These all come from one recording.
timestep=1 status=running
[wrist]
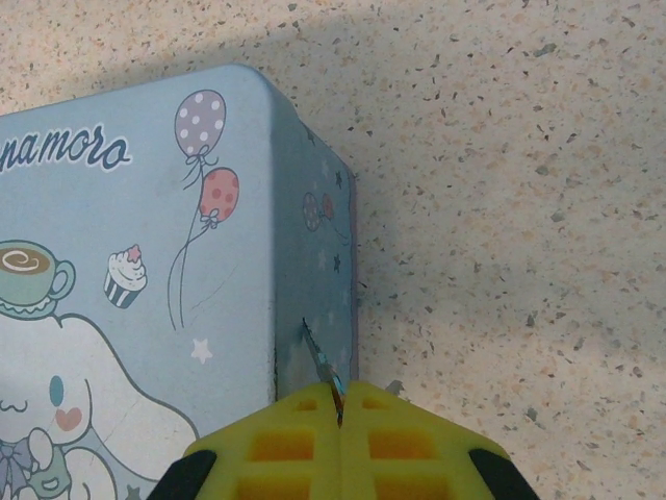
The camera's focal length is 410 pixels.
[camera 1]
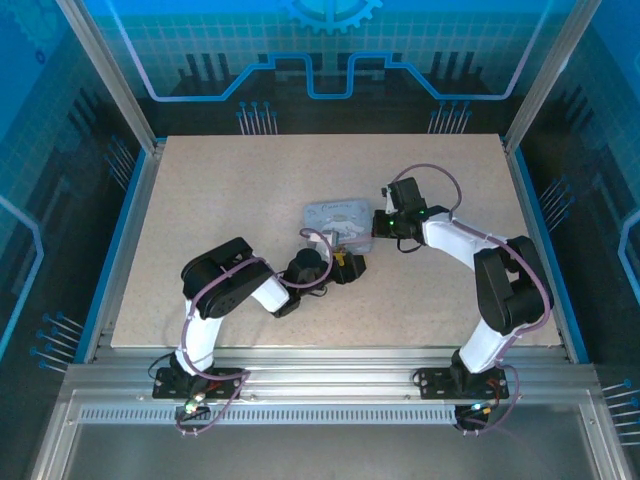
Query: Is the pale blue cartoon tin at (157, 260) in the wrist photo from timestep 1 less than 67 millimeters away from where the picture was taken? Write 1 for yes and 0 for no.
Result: 0
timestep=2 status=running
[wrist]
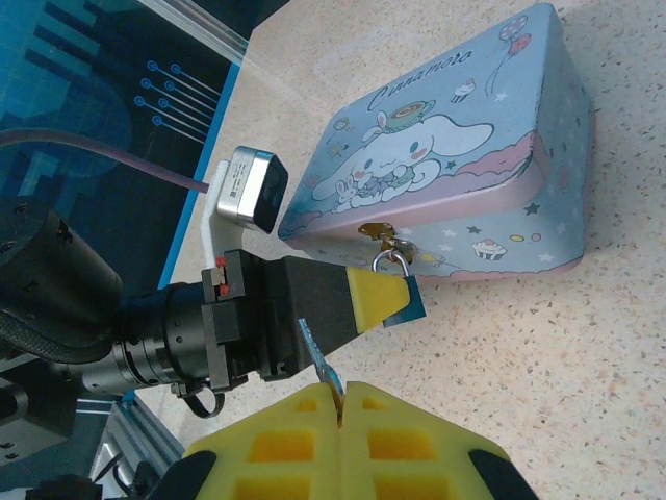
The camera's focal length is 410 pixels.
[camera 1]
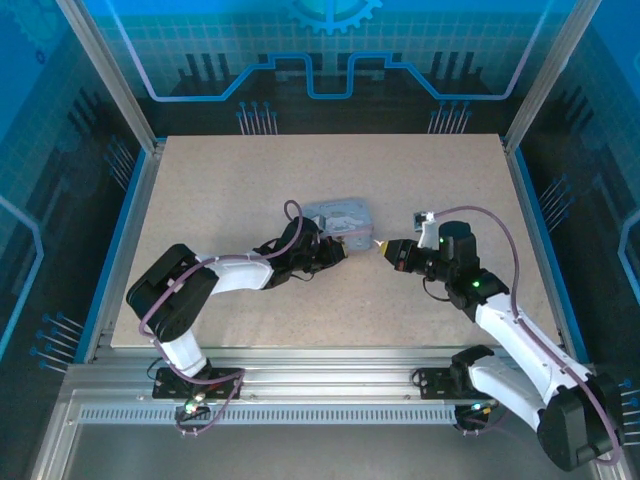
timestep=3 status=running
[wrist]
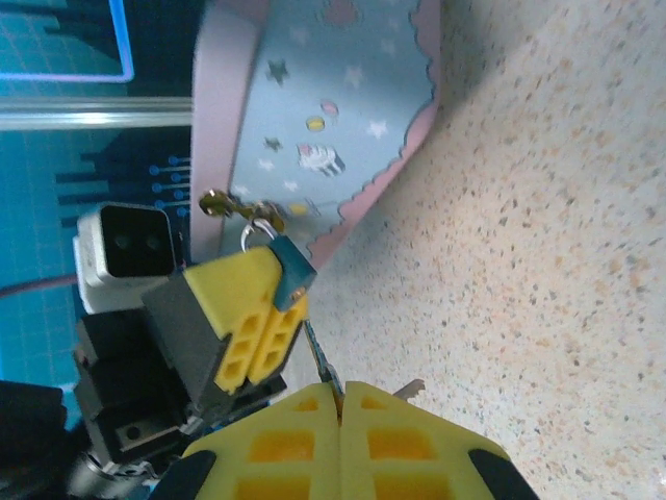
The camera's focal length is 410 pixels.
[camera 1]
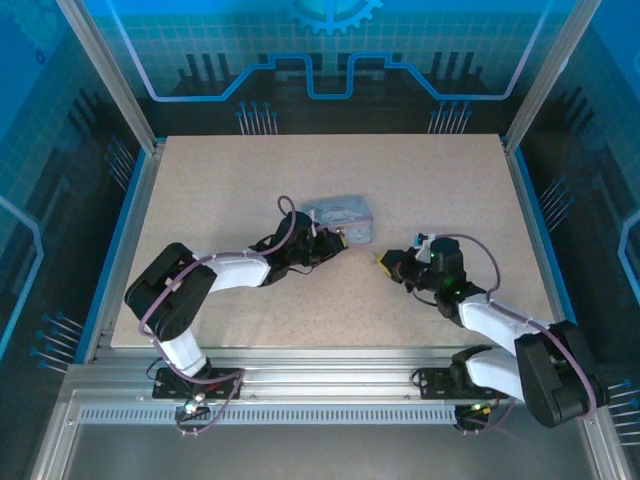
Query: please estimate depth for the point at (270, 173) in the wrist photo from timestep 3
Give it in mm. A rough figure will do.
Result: The camera is 159 millimeters from the point at (270, 173) in the wrist photo from timestep 3.
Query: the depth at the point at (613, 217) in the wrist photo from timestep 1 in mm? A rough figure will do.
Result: Close to 134 millimeters.
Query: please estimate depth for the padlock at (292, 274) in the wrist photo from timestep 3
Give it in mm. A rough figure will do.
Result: The padlock at (292, 274) in the wrist photo from timestep 3 sits about 171 millimeters away.
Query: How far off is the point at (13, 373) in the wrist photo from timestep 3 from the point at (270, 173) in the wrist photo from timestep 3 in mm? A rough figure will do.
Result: 751 millimeters
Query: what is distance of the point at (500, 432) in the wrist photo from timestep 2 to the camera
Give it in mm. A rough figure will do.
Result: I'd say 234 millimeters.
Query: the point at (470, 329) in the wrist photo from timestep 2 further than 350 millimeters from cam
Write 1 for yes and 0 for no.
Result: 0
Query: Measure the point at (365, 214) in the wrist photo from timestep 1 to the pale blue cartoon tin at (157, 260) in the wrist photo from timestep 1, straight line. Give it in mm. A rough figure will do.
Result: My estimate is 85 millimeters.
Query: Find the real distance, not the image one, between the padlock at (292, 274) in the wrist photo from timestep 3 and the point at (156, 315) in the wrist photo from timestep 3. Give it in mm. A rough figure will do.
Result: Roughly 66 millimeters in a straight line.
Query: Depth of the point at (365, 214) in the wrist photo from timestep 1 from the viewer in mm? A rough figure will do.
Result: Its depth is about 163 millimeters.
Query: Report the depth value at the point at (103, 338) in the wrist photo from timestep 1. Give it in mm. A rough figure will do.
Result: Roughly 106 millimeters.
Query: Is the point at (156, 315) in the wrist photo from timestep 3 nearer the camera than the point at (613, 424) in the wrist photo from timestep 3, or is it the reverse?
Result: That would be the point at (613, 424) in the wrist photo from timestep 3.
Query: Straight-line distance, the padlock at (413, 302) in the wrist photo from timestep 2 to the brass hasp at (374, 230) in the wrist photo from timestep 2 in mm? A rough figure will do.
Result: They're about 45 millimeters apart.
